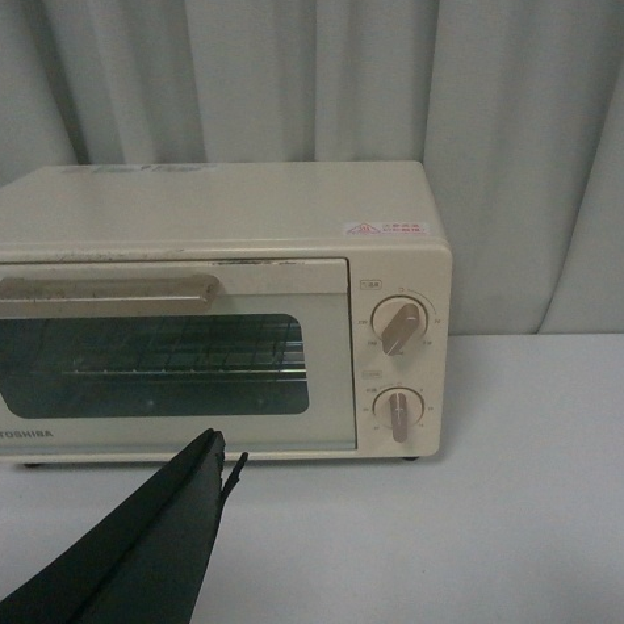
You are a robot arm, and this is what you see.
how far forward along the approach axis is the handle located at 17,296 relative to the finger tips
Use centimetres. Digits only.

18.4

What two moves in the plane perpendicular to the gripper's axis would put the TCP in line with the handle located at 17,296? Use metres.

left by 0.210, down by 0.069

